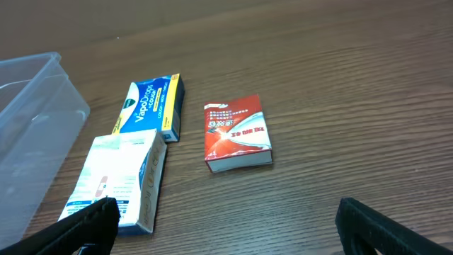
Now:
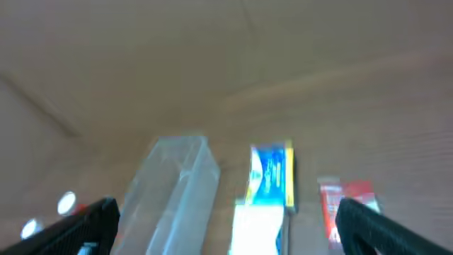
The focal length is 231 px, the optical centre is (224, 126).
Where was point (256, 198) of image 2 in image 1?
[126, 126]
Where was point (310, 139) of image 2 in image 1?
[202, 70]
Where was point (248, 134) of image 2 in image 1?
[133, 71]
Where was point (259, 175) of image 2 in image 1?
[134, 101]
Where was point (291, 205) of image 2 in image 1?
[168, 129]
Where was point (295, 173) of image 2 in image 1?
[181, 103]
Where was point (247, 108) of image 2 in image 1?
[136, 46]
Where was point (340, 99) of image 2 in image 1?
[236, 34]
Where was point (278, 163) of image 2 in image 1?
[159, 88]
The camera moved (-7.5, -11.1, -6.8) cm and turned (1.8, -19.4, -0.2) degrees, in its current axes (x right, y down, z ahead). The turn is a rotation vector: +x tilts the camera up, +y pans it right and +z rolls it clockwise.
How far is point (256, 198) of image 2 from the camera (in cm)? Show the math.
Same point in image 1: (126, 126)
Lens distortion: small
Corrected for the turn = (126, 126) rotated by (-1.8, 19.4, 0.2) degrees = (209, 133)
Shift in y = 133 − 198 = -65 px
Pixels from centre = 133 − 126 = 7 px
Depth = (focal length × move down − pixels from centre × move ahead) ÷ shift = (231 × (-11.1) − 7 × (-6.8)) ÷ (-65) = (-2564.1 − (-47.6)) ÷ (-65) = -2516.5 ÷ (-65) = 38.7 cm
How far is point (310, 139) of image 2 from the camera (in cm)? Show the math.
Same point in image 1: (202, 70)
Lens distortion: small
Corrected for the turn = (202, 70) rotated by (-1.8, 19.4, 0.2) degrees = (281, 76)
Shift in y = 76 − 139 = -63 px
Pixels from centre = 76 − 126 = -50 px
Depth = (focal length × move down − pixels from centre × move ahead) ÷ shift = (231 × (-11.1) − (-50) × (-6.8)) ÷ (-63) = (-2564.1 − 340) ÷ (-63) = -2904.1 ÷ (-63) = 46.1 cm
